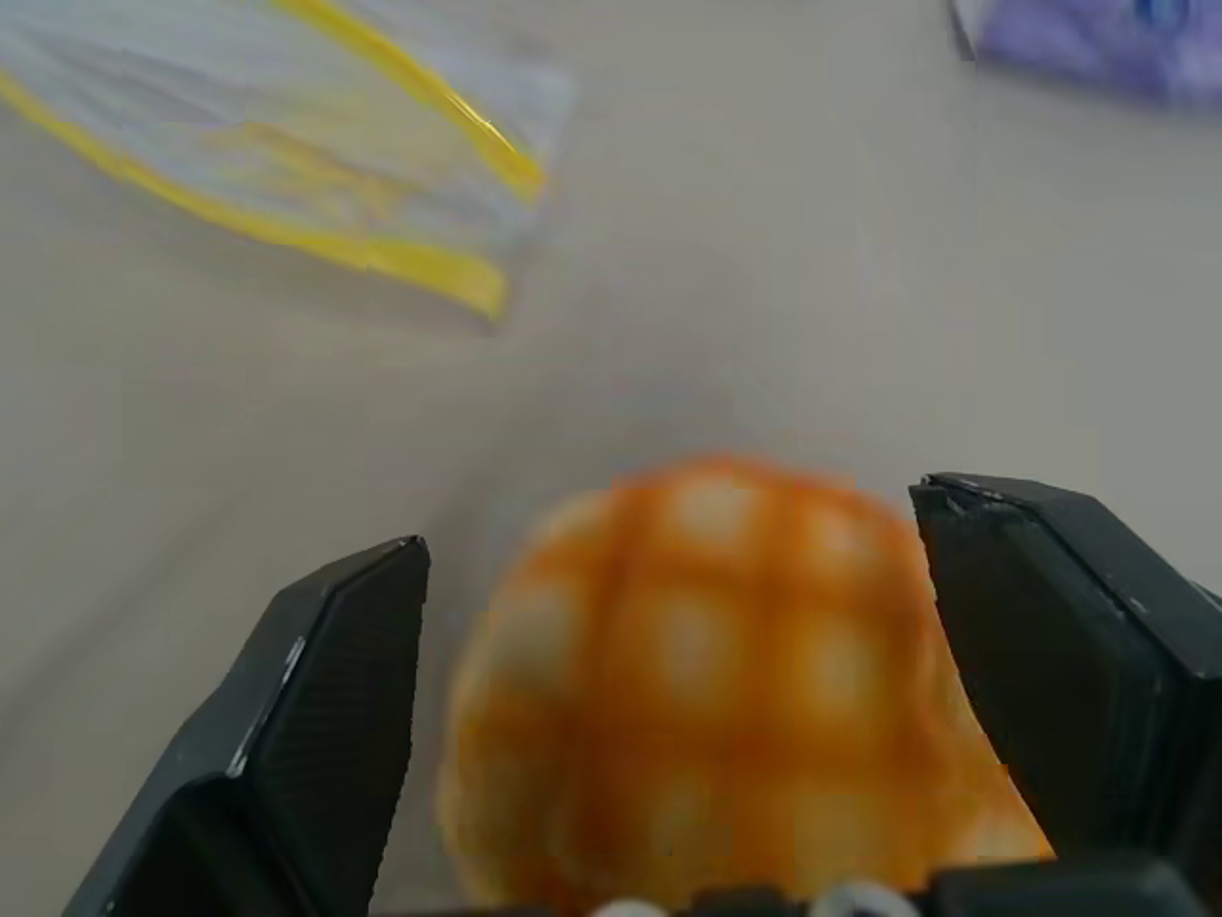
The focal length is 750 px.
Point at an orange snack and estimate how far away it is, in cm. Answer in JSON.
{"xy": [716, 698], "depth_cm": 8.7}
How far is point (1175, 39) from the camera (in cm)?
27.2
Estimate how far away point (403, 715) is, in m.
0.089
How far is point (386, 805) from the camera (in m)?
0.081
